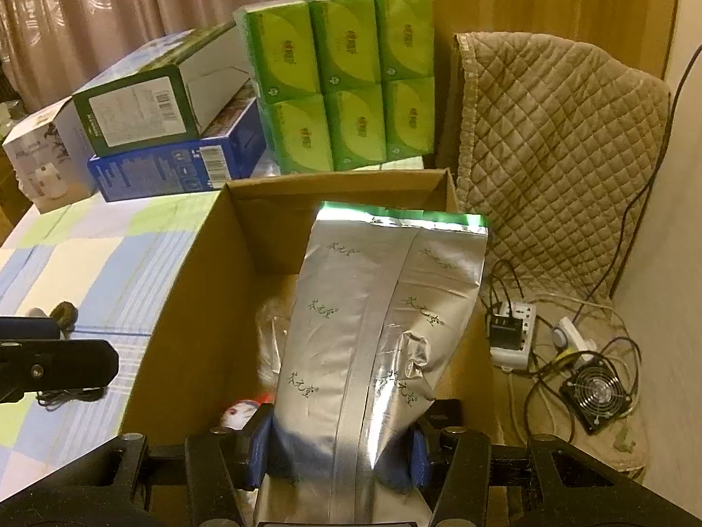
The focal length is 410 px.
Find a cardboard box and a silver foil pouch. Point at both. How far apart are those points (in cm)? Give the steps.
Cardboard box: at (168, 89), depth ≈ 45.3 cm
Silver foil pouch: at (387, 286), depth ≈ 13.2 cm
Difference in the image plane ≈ 38.6 cm
Depth difference = 45.3 - 13.2 = 32.1 cm
Straight-line distance = √(difference in the image plane² + depth difference²) = √(38.6² + 32.1²) = 50.2 cm
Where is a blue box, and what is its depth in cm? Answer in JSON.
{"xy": [231, 147], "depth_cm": 52.7}
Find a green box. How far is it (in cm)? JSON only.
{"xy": [342, 15], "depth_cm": 40.1}
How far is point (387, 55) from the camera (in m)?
0.46
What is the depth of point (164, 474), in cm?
8.2
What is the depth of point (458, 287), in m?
0.13
